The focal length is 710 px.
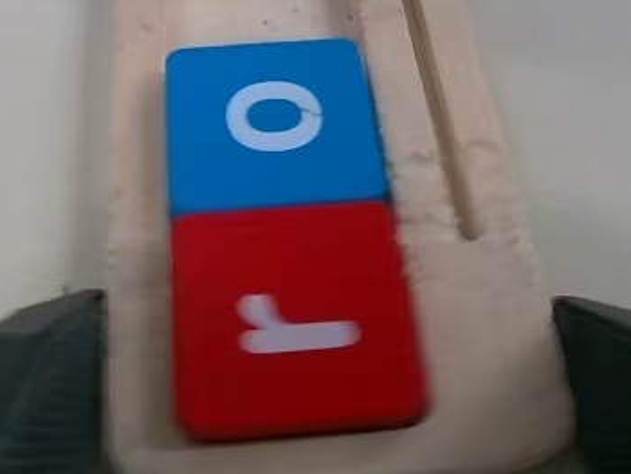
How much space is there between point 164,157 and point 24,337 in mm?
41

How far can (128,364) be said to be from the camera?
0.299 ft

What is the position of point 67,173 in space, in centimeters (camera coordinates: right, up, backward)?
(-4.3, 1.1, -12.1)

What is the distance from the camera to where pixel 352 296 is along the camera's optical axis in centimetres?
8.9

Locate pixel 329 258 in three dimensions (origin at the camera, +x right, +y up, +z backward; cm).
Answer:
(0.2, -0.3, -9.1)

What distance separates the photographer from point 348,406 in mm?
82

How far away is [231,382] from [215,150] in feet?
0.11

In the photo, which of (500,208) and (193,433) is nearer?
(193,433)

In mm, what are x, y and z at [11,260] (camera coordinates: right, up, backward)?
(-49, -4, -111)

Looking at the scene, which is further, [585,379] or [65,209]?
[65,209]

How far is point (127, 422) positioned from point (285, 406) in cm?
2.1

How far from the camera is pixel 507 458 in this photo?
0.09 metres

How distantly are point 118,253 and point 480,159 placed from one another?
5.6 centimetres

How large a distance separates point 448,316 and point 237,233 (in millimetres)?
31

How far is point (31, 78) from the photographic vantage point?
13.2 cm

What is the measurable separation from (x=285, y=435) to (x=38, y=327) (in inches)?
1.24

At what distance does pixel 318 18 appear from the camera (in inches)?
5.09

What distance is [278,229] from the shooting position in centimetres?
9.3

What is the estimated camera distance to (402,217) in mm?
105

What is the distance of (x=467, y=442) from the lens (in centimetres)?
8.7

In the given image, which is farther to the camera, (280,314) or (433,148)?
(433,148)
